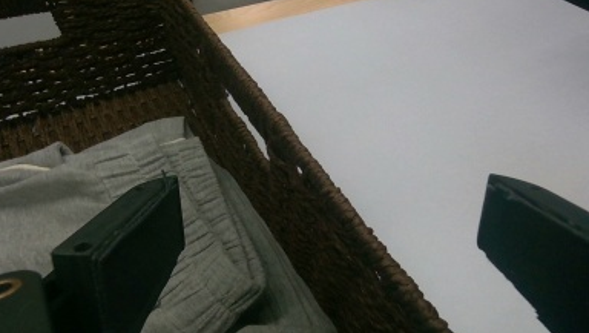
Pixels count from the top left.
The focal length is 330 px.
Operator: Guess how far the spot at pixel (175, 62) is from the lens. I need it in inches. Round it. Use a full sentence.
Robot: The z-distance from the camera to the spot at pixel (175, 62) is 14 in.
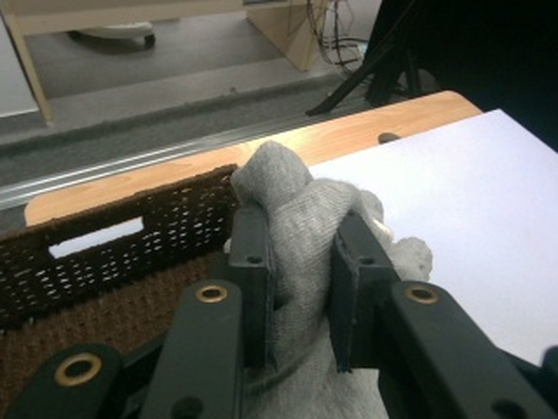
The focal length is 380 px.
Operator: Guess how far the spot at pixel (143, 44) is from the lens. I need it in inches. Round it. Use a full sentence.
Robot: The z-distance from the camera to the spot at pixel (143, 44) is 73 in.
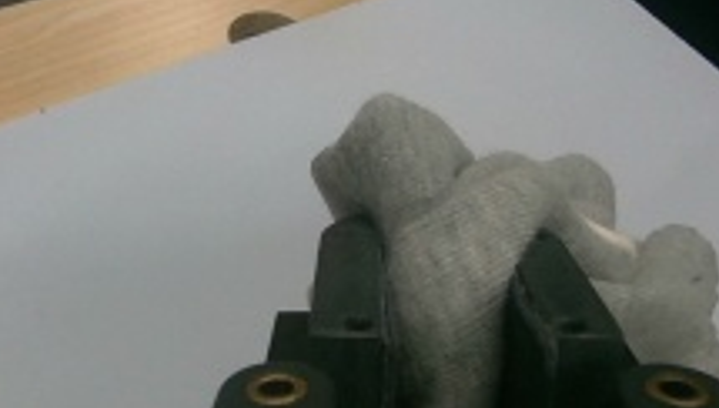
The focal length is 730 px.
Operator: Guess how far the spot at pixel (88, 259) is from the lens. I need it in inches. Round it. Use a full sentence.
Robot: The z-distance from the camera to the spot at pixel (88, 259) is 12 in.
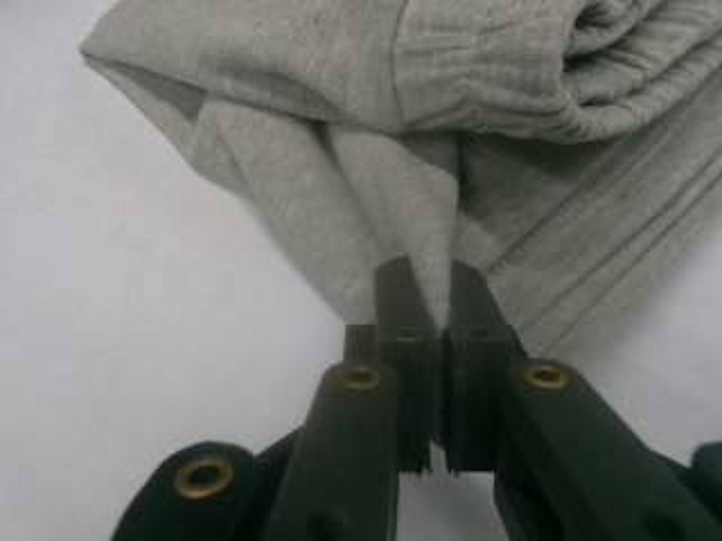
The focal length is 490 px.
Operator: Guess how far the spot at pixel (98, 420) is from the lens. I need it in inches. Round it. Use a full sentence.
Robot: The z-distance from the camera to the spot at pixel (98, 420) is 4 in.
